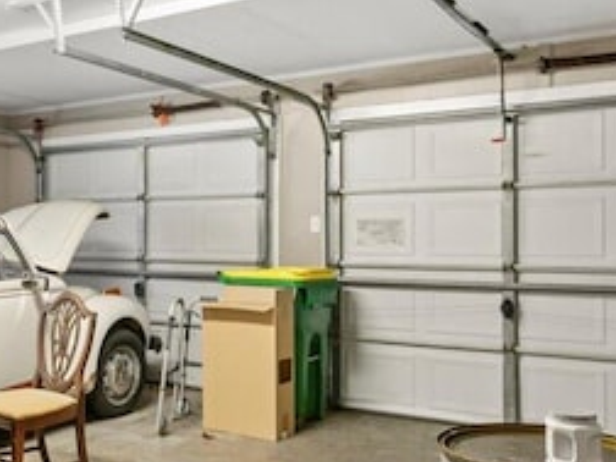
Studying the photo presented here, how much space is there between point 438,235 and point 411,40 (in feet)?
4.80

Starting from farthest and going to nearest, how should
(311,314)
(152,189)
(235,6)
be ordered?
(152,189), (311,314), (235,6)

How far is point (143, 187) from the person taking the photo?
275 inches

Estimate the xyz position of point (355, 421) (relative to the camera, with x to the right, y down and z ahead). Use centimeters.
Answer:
(32, 145, 577)

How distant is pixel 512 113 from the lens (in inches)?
226

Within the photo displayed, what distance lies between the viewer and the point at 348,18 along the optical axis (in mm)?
4917

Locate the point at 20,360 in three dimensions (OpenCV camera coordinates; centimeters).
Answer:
(-179, 81, 435)

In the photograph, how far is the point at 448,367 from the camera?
589 cm

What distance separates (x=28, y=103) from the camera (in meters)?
7.27

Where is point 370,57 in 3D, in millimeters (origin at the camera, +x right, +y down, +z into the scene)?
(435, -1351, 6010)

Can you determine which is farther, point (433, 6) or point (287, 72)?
point (287, 72)

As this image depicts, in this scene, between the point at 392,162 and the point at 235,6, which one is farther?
the point at 392,162

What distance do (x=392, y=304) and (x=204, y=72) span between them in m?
2.46

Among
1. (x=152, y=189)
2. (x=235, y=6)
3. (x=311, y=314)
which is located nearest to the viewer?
(x=235, y=6)

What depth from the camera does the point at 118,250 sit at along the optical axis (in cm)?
713

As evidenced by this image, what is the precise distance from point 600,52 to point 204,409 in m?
3.67

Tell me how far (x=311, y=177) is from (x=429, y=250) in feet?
3.77

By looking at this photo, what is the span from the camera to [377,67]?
6.20 meters

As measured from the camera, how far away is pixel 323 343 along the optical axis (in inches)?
226

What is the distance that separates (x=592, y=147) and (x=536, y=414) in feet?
6.20

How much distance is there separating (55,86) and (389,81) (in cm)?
297

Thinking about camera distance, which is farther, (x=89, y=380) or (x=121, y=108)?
(x=121, y=108)

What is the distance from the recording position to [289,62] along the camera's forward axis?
19.9ft
